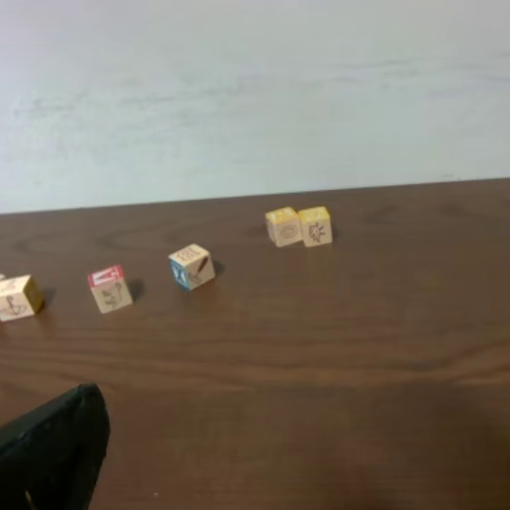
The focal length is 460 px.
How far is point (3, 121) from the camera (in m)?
0.598
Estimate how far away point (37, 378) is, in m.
0.358
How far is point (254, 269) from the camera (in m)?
0.461
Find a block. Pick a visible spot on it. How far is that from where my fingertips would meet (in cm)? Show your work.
Where the fingertips would meet: pixel (323, 422), depth ≈ 9.5 cm
Block: pixel (191, 259), depth ≈ 43.1 cm
Forward = object depth − fingertip depth = 43.1 − 9.5 = 33.6 cm
Right of the fingertips ≈ -12.4 cm
Down from the fingertips ≈ -2.8 cm
Distance = √(forward² + right² + down²) = √(33.6² + (-12.4)² + (-2.8)²) = 35.9 cm
